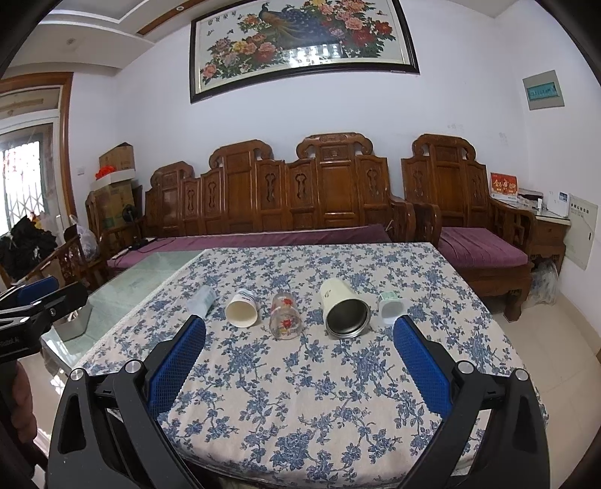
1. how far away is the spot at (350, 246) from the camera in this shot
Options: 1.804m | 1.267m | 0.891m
0.891m
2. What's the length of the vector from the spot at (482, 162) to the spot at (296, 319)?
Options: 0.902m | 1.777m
1.777m
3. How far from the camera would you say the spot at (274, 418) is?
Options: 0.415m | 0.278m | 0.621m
0.278m
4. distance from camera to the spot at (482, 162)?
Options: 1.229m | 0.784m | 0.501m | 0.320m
1.229m
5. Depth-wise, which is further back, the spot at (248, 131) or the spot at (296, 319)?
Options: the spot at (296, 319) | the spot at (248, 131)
the spot at (248, 131)
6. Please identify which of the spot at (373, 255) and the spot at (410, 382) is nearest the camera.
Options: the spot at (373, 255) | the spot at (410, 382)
the spot at (410, 382)
